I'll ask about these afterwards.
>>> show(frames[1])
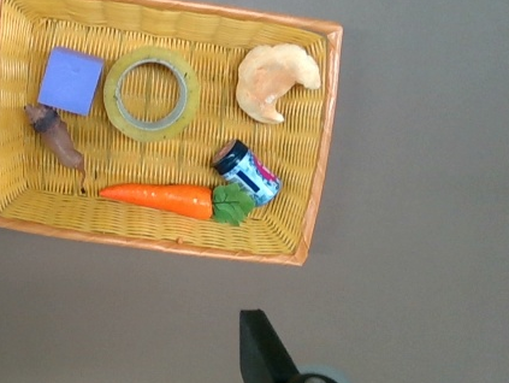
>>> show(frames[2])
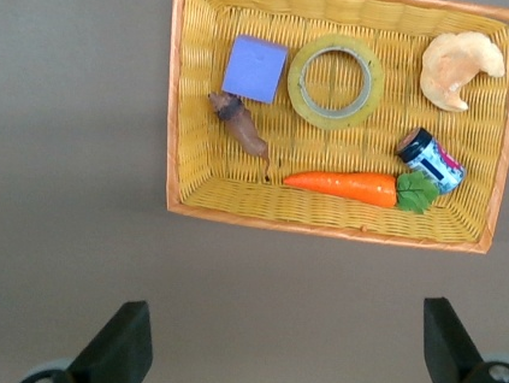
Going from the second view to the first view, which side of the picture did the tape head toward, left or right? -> left
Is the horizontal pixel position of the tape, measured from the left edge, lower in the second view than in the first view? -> no
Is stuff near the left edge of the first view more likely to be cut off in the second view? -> no
